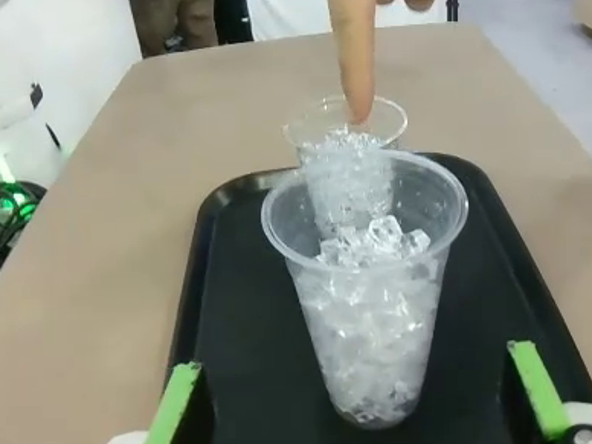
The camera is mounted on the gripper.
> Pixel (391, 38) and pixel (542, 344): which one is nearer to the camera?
pixel (542, 344)
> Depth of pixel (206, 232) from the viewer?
46.3 cm
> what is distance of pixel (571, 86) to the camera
259.1 cm
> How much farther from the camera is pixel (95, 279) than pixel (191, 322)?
6.2 cm
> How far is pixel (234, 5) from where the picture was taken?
249.8 cm
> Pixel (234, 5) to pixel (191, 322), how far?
239.4 cm
